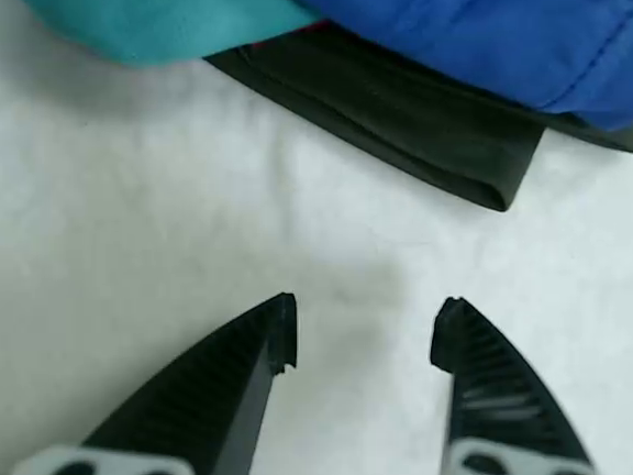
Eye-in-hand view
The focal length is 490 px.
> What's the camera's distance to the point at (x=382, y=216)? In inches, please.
6.4 in
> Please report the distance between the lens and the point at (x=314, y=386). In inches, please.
5.9 in
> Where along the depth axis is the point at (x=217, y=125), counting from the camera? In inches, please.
6.4 in
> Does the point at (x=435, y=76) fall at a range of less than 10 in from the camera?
yes
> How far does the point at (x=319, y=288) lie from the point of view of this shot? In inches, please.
6.1 in
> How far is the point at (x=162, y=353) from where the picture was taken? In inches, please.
5.8 in
